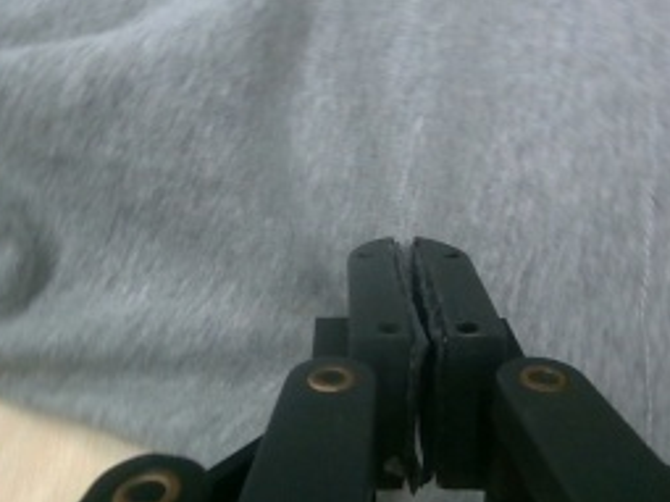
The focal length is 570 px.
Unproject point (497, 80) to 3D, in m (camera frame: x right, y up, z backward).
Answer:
(0.041, 0.043, -0.143)

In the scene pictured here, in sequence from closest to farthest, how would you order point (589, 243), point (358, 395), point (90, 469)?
1. point (358, 395)
2. point (90, 469)
3. point (589, 243)

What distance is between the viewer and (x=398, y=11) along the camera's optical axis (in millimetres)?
154

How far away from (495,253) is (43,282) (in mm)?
90

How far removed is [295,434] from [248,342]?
0.04 m

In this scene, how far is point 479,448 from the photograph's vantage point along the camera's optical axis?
0.08 m

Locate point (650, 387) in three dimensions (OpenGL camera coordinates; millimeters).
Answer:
(57, -25, -101)

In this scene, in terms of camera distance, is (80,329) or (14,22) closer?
(80,329)

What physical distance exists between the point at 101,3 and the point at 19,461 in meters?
0.11

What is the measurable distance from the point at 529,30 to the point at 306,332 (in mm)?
105

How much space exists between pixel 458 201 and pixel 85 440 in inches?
3.37

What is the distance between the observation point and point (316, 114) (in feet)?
0.44

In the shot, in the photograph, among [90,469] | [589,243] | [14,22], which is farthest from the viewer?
[14,22]

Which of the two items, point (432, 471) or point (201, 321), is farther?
point (201, 321)

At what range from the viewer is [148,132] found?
121mm

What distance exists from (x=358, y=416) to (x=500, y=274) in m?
0.06

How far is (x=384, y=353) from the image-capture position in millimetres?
77

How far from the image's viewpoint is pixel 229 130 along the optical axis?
125 millimetres

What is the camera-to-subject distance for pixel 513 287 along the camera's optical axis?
0.373ft

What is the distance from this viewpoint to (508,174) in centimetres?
12.7

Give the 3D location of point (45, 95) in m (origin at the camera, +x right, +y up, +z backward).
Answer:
(-0.060, 0.032, -0.120)

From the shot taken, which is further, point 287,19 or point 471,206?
point 287,19

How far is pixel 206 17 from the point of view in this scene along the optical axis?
0.13 metres
